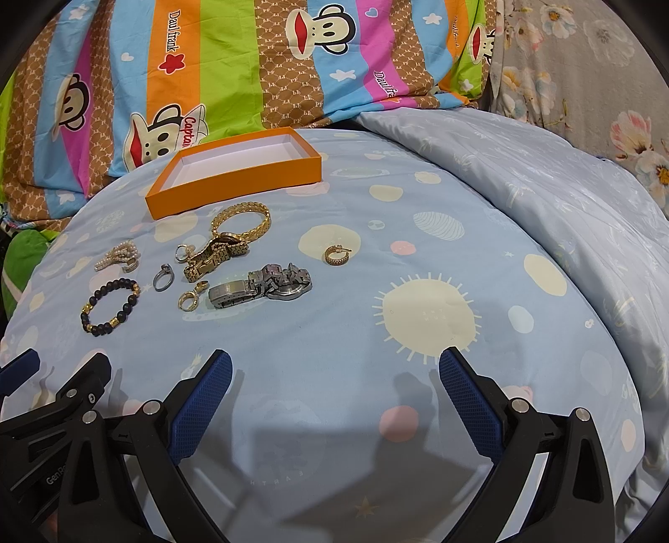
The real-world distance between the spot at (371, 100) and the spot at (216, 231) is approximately 54.7 cm.
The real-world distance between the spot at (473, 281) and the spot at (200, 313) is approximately 19.4 cm.
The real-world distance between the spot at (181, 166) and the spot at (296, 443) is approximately 43.8 cm.
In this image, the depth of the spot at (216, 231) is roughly 20.7 cm.
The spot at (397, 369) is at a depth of 13.0 cm.
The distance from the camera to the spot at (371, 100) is 52.4 cm.
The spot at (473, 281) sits 17.5 cm from the camera.
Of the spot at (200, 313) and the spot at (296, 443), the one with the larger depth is the spot at (200, 313).
